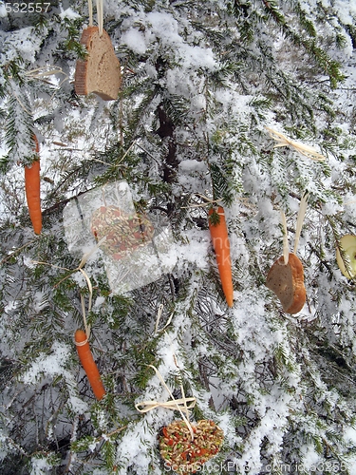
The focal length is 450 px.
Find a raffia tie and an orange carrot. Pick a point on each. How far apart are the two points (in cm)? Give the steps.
Raffia tie: pixel (88, 286), depth ≈ 70.6 cm
Orange carrot: pixel (222, 252), depth ≈ 75.8 cm
Difference in the image plane ≈ 22.2 cm
Depth difference = 75.8 - 70.6 = 5.2 cm
Distance = sqrt(difference in the image plane^2 + depth difference^2) = sqrt(22.2^2 + 5.2^2) = 22.8 cm
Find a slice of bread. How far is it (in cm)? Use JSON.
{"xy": [98, 66], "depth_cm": 65.7}
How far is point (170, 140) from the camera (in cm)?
98.0
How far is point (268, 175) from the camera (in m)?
0.680
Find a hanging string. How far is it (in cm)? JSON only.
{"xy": [170, 404], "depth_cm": 64.8}
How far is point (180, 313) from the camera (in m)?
0.782
